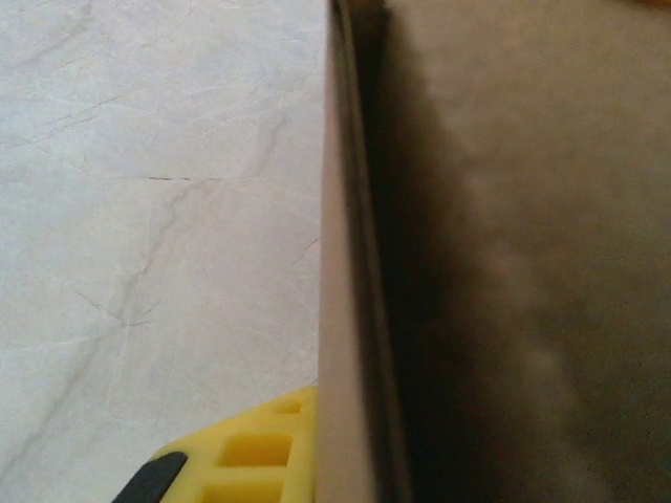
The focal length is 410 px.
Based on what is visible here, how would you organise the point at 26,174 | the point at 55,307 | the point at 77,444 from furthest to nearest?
the point at 26,174 → the point at 55,307 → the point at 77,444

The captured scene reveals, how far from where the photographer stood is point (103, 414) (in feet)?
0.45

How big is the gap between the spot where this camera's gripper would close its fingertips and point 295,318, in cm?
6.9

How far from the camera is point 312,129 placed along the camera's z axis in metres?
0.21

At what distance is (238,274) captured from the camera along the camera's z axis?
16.6 cm

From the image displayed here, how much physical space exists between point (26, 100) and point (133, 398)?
0.16 meters

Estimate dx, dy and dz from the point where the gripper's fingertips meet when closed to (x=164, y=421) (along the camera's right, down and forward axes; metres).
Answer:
(-0.056, 0.021, 0.044)

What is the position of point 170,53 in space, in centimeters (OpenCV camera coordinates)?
(-8.8, -11.0, 22.6)

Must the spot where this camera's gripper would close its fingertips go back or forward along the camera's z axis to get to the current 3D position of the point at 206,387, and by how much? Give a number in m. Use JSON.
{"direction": "forward", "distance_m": 0.051}

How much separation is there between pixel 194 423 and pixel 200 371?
17 mm

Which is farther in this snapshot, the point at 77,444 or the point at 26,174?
the point at 26,174

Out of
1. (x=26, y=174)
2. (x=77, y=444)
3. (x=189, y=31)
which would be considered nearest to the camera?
(x=77, y=444)

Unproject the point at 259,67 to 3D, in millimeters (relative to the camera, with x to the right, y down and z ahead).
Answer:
(-39, -103, 228)

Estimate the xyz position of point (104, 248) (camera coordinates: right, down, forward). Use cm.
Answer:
(-9.1, -0.2, 16.5)

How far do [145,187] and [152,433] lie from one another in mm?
103

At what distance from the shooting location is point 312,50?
24.0cm

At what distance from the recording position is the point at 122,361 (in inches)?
5.70

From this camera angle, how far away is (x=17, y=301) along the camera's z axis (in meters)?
0.15

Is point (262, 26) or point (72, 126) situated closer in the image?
point (72, 126)

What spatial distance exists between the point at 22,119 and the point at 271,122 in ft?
0.38

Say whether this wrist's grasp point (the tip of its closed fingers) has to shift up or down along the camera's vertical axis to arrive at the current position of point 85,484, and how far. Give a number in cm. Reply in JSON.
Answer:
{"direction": "down", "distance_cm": 3.6}

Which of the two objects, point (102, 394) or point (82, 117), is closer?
point (102, 394)

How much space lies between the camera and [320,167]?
7.80 inches

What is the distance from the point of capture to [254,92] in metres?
0.22

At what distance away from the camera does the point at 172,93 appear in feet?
0.69

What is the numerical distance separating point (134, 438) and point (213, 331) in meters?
0.04

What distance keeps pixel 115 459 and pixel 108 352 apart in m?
0.04
